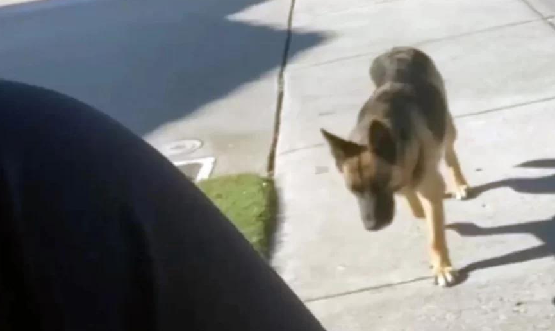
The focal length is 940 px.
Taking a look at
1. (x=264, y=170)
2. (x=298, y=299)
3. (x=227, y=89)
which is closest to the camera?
(x=298, y=299)

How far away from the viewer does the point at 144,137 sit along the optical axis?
22.6ft

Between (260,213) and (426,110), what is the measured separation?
1.08 meters

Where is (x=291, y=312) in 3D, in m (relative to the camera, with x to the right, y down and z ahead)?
(0.02, 0.20, 1.26)

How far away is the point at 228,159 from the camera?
20.0 ft

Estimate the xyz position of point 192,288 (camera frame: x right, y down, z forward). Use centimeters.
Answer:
(-10, 14, 108)

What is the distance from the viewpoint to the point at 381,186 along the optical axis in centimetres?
389

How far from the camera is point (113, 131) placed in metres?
1.21

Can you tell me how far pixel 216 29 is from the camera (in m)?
10.2

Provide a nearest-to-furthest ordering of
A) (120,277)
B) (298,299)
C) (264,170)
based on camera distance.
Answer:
(120,277), (298,299), (264,170)

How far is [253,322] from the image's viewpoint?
1154 millimetres

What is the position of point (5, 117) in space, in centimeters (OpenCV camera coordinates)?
(-34, -6, 117)

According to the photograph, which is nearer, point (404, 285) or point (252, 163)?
point (404, 285)

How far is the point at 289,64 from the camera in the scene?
26.8 ft

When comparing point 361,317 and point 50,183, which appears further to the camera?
point 361,317

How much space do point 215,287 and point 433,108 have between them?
139 inches

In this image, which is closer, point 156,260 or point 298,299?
point 156,260

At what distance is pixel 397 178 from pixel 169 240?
2.92 m

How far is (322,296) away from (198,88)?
413cm

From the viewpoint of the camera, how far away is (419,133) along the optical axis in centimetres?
421

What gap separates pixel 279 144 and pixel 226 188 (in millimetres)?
827

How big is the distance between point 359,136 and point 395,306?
2.47 ft

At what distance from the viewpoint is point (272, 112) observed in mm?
6898
